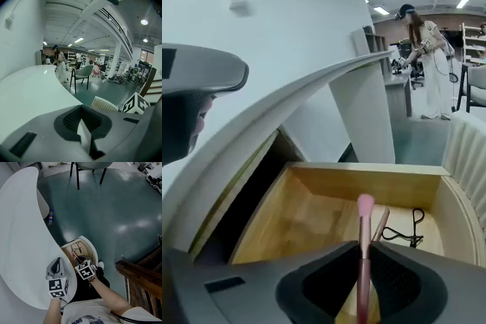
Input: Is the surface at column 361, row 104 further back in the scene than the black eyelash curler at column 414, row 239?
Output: Yes.
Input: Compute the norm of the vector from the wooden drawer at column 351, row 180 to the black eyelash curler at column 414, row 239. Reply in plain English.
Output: Straight line: 0.135 meters.
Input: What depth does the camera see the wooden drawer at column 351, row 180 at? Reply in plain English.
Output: 0.196 meters, roughly.
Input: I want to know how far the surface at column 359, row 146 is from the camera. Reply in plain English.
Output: Estimated at 0.795 meters.
